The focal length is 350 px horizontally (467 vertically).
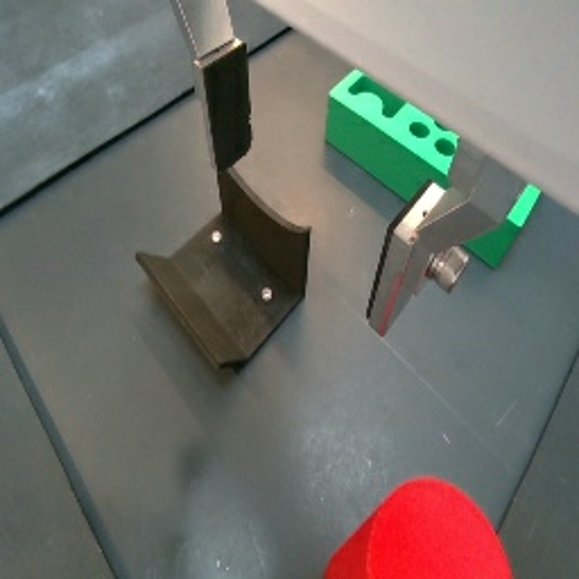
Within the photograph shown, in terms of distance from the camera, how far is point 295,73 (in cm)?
51.6

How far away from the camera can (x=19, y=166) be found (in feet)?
1.300

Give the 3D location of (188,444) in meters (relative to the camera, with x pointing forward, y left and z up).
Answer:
(0.285, 0.076, -0.094)

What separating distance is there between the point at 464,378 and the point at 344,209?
18.0cm

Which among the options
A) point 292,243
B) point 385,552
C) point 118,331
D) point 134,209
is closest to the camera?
point 385,552

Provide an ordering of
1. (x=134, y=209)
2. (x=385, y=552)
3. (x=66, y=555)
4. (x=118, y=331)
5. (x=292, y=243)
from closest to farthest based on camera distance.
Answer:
(x=385, y=552), (x=66, y=555), (x=292, y=243), (x=118, y=331), (x=134, y=209)

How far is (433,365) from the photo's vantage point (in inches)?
12.48

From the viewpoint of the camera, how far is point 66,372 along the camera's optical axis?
311 mm

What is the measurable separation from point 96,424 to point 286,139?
0.321 meters

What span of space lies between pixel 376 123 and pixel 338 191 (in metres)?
0.069

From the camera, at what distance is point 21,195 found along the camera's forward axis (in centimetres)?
39.8

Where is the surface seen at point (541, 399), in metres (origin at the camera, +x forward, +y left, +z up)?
(0.303, -0.225, -0.072)

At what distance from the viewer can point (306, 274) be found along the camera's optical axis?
1.063ft

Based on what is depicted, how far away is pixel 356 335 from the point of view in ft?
1.080

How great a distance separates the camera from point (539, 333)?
13.05 inches

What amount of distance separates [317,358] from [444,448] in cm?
11.7

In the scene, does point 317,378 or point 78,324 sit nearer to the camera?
point 317,378

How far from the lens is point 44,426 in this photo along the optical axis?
0.291m

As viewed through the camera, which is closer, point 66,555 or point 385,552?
point 385,552

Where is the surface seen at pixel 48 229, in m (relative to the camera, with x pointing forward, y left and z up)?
(0.383, 0.257, 0.049)

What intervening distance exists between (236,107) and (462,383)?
0.266 m

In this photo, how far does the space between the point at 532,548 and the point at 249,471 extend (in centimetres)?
19.8

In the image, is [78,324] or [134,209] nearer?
[78,324]
